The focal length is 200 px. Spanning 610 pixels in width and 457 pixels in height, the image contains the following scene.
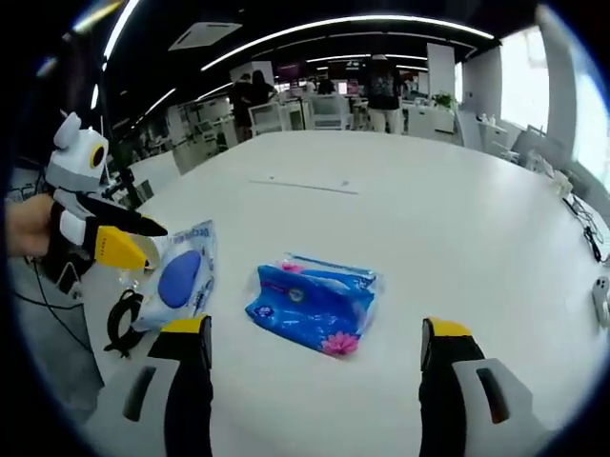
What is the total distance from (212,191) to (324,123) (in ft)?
8.02

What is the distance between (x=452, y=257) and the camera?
0.793 feet

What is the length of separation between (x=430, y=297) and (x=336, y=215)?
0.21 metres

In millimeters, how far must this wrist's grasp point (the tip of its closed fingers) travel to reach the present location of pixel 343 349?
69

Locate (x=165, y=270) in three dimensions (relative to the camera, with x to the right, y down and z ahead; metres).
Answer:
(-0.251, 0.065, 0.265)

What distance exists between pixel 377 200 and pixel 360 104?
3115mm

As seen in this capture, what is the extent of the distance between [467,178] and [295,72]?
3448 mm

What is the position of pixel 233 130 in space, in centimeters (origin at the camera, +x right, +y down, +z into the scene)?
(-170.7, -214.6, 362.4)

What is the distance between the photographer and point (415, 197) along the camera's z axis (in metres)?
0.37

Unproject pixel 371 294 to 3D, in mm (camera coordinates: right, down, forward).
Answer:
(53, 59, 179)

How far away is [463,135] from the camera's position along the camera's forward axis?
2.648 ft

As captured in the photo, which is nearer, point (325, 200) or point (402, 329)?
point (402, 329)

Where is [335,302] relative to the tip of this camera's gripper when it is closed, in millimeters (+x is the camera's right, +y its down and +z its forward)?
(10, 17, 72)

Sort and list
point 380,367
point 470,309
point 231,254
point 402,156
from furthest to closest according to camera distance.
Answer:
point 402,156
point 231,254
point 470,309
point 380,367

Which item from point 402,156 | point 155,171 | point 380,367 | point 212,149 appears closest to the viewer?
point 380,367

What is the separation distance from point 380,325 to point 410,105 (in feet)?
9.95

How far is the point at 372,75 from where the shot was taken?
1.81 meters

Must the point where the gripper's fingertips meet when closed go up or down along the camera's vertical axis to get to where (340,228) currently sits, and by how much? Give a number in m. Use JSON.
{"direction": "up", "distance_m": 0.061}

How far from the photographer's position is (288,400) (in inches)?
5.37

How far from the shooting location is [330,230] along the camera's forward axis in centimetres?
31.8

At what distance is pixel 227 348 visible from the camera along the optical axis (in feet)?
0.59

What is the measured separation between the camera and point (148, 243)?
25.3 centimetres

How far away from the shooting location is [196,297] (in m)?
0.23

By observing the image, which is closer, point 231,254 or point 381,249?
point 381,249

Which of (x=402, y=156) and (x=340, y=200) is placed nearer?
(x=340, y=200)

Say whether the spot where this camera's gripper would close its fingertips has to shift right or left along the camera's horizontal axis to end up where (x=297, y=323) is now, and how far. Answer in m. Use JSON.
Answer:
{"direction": "left", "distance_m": 0.029}

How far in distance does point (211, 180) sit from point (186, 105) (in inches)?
224.71
